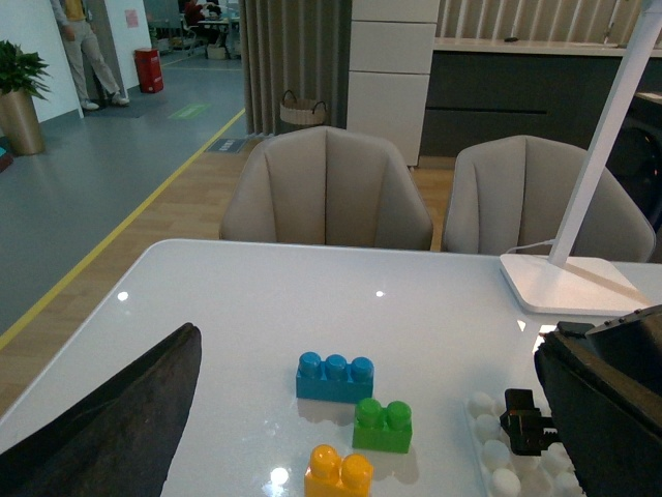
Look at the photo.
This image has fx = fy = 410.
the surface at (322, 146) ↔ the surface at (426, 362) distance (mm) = 570
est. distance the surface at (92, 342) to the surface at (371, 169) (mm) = 647
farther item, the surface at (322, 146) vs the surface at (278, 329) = surface at (322, 146)
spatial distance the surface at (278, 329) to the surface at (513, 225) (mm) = 646
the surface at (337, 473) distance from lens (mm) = 390
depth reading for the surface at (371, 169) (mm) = 945
